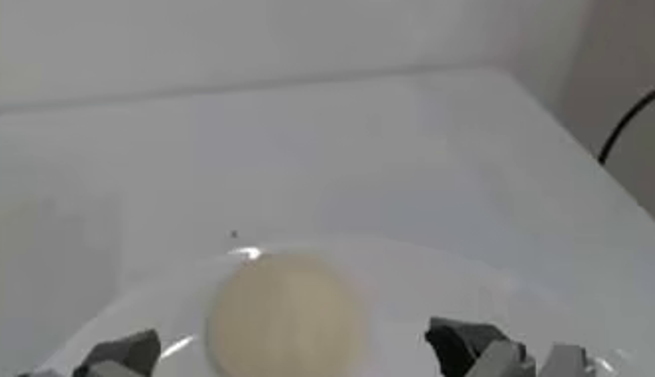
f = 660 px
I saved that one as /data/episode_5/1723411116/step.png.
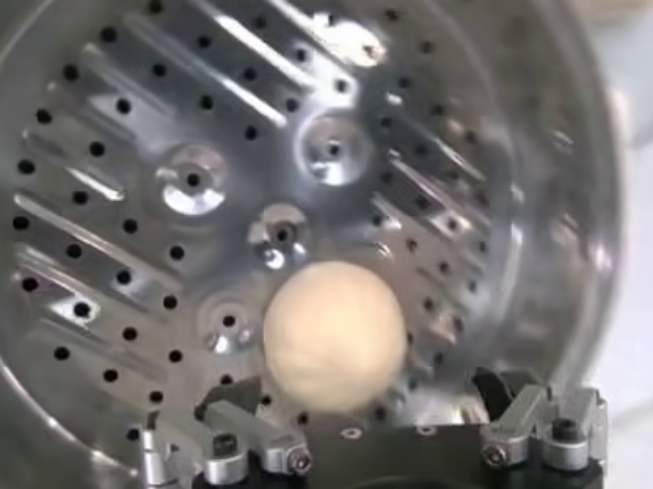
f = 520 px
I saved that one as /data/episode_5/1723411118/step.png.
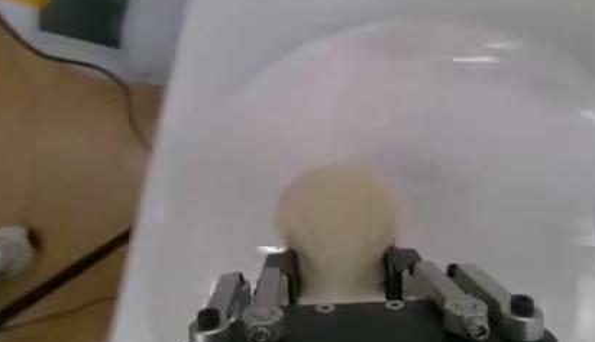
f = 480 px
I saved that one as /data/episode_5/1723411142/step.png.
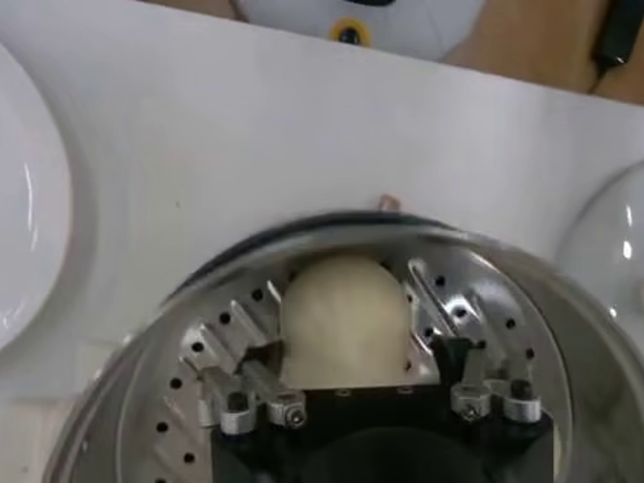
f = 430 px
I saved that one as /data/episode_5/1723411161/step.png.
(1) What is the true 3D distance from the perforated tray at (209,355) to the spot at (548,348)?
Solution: 20.7 cm.
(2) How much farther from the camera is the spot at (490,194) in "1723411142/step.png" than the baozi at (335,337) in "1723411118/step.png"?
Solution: 5.4 cm.
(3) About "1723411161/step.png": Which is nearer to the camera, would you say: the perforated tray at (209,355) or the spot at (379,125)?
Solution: The perforated tray at (209,355).
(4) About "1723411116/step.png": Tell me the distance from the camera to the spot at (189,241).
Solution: 44.2 cm.
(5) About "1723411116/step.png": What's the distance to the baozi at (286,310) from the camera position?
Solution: 37.9 cm.
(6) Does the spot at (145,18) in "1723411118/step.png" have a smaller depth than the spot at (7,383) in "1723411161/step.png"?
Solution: Yep.
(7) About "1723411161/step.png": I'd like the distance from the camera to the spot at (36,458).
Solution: 20.4 cm.
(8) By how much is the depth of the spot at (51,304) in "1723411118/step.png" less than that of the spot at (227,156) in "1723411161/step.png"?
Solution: 14.6 cm.
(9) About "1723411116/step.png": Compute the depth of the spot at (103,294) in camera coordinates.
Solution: 39.6 cm.
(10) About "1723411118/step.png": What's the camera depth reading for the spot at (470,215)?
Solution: 28.6 cm.
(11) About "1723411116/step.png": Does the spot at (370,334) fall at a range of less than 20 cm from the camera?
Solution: Nope.
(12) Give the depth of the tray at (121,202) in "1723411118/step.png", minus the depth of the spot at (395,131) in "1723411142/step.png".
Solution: -4.8 cm.
